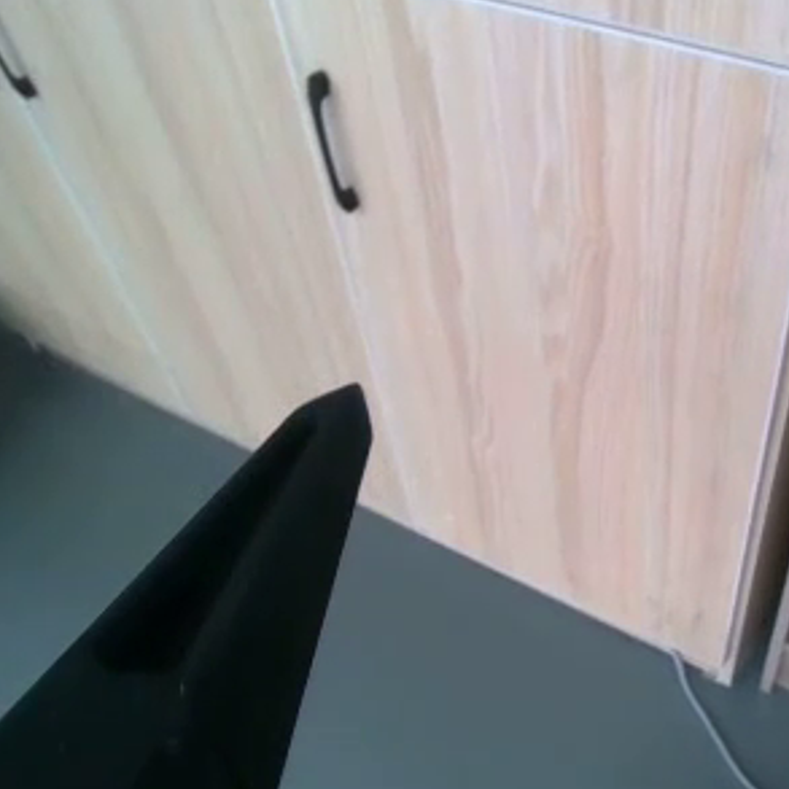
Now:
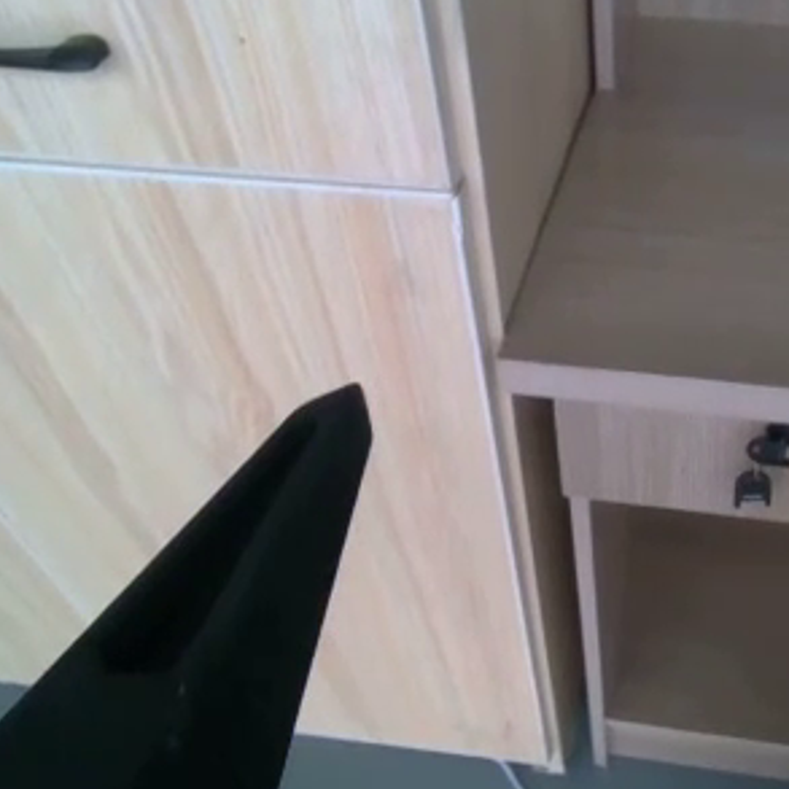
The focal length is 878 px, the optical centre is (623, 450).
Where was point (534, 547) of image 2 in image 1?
[784, 439]
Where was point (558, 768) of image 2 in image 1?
[726, 679]
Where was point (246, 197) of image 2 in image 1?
[660, 57]
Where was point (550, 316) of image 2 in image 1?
out of view
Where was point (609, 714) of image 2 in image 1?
out of view
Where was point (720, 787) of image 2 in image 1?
out of view
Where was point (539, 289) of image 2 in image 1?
out of view
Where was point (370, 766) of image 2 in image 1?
[561, 626]
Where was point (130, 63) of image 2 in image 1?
out of view
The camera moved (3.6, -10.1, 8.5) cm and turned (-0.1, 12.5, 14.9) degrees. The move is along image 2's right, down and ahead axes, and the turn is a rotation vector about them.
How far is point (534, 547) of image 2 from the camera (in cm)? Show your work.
In image 1: (784, 439)
Lens distortion: small
Corrected for the turn = (784, 439) rotated by (0.1, -12.5, -14.9) degrees = (585, 422)
Shift in y = 422 - 547 = -125 px
Pixels from centre = 422 - 450 = -28 px
Depth = (focal length * move down - pixels from centre * move ahead) / shift = (878 * (-10.1) - (-28) * 8.5) / (-125) = (-8867.8 - (-238)) / (-125) = -8629.8 / (-125) = 69.0 cm
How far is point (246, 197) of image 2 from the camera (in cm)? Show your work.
In image 1: (660, 57)
Lens distortion: small
Corrected for the turn = (660, 57) rotated by (0.1, -12.5, -14.9) degrees = (362, 73)
Shift in y = 73 - 197 = -124 px
Pixels from centre = 73 - 450 = -377 px
Depth = (focal length * move down - pixels from centre * move ahead) / shift = (878 * (-10.1) - (-377) * 8.5) / (-124) = (-8867.8 - (-3204.5)) / (-124) = -5663.3 / (-124) = 45.7 cm
